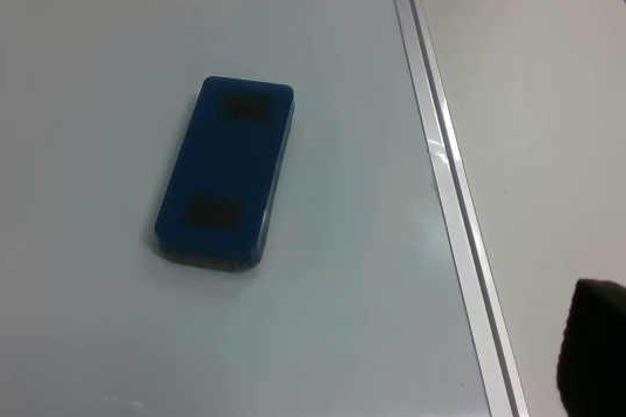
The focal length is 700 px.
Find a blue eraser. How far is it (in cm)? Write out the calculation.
Location: (212, 219)
Endpoints: (176, 161), (276, 183)
Span in pixels = √((276 - 176)² + (183 - 161)²) = 102 px
Real span ≈ 5.9 cm
Distance from the camera = focal length · real span / span in pixels = 700 · 5.9 / 102 = 40.5 cm
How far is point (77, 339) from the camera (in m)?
0.372
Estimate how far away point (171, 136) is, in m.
0.453
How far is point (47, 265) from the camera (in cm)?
40.1
